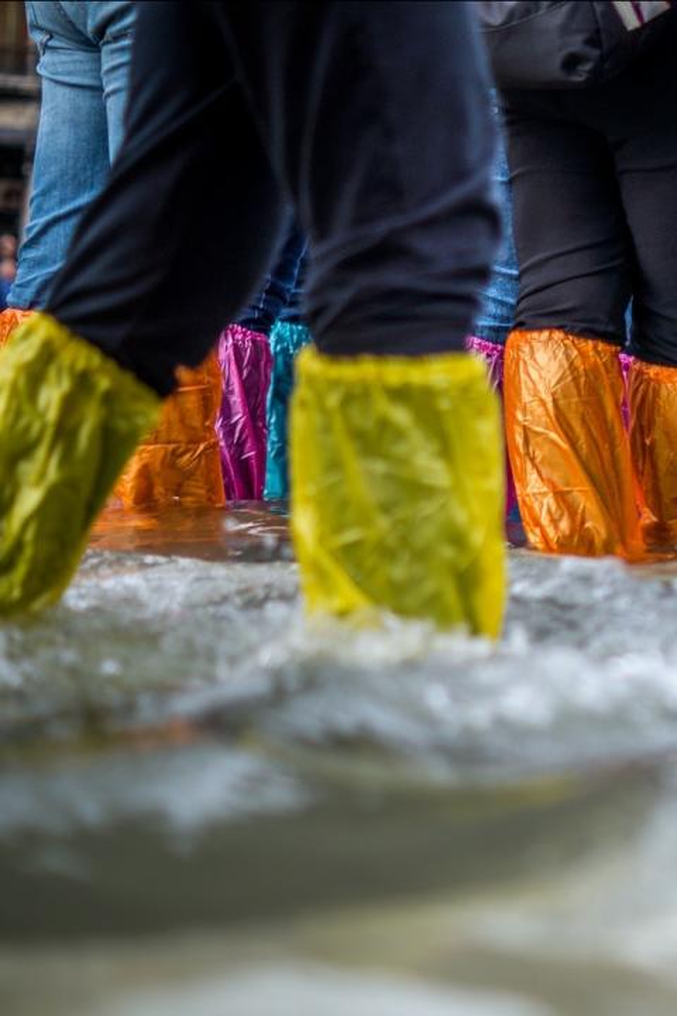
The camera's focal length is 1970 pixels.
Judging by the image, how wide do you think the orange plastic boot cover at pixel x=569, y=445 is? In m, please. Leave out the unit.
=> 0.17
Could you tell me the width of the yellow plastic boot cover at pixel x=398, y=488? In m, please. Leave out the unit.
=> 0.22
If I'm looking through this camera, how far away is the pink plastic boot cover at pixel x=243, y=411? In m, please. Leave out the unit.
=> 3.59
